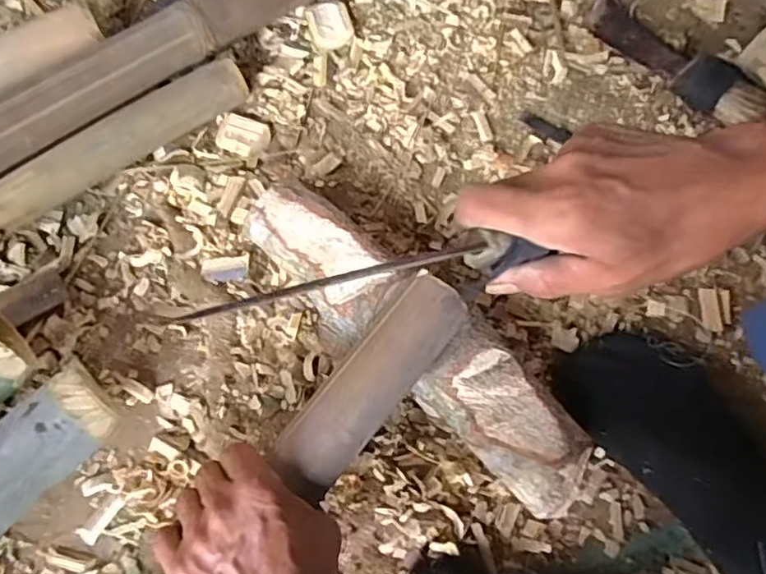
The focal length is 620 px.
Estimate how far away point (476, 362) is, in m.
0.473
